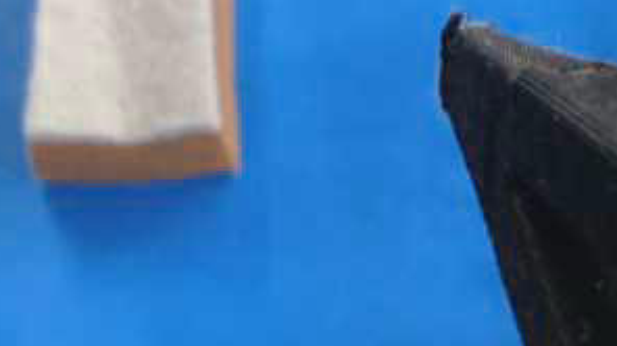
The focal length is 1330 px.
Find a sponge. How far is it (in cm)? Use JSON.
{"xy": [130, 101], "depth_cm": 36.0}
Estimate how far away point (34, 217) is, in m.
0.377
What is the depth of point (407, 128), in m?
0.378
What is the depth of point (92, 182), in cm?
38.0
